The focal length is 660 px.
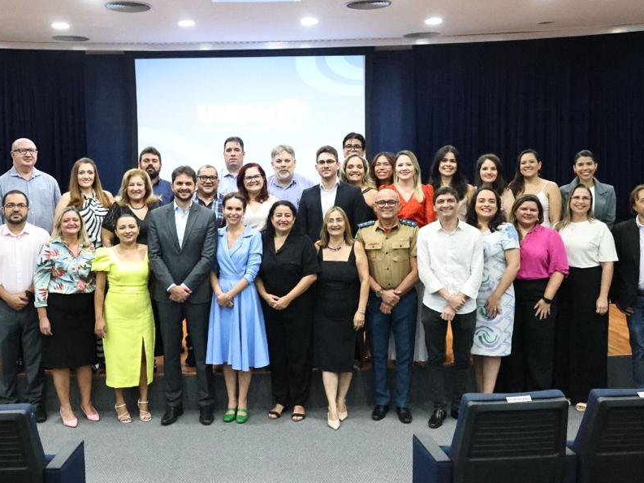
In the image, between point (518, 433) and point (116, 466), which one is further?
point (116, 466)

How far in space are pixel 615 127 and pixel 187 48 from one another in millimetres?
5909

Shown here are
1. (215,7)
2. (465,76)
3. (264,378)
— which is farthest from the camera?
(465,76)

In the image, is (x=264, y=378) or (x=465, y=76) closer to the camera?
(x=264, y=378)

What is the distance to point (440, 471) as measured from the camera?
7.97ft

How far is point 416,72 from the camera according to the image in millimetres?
9446

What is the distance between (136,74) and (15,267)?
222 inches

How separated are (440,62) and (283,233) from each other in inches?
240

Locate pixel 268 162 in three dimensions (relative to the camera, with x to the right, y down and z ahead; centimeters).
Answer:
(-76, -110, 920)

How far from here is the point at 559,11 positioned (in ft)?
25.2

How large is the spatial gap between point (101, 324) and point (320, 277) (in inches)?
57.0

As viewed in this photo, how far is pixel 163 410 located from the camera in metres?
4.64

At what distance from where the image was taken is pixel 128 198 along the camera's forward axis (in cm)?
435

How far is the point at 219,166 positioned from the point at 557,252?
584cm

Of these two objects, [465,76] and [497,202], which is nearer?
[497,202]

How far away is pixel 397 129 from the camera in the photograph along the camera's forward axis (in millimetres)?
9716

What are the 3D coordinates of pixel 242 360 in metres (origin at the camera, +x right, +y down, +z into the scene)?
(-0.52, 0.76, 4.24)

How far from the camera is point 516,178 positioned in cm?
516

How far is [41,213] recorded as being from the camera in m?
4.89

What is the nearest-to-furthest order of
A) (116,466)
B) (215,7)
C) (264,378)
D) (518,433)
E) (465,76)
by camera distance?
(518,433), (116,466), (264,378), (215,7), (465,76)

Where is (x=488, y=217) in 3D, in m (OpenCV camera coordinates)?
(1.04, -0.15, 4.23)

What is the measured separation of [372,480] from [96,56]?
7704 millimetres

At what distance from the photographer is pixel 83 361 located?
4.21 metres
